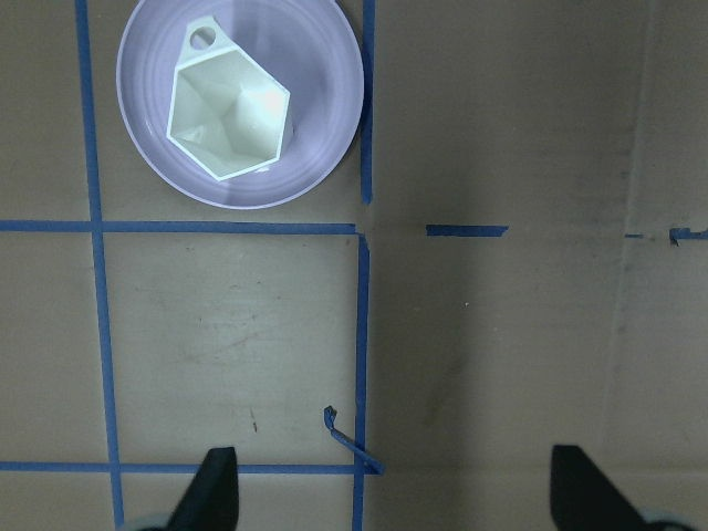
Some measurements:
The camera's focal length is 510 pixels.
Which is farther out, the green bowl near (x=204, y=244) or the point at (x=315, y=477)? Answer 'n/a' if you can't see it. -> n/a
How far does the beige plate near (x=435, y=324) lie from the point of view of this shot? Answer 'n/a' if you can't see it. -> n/a
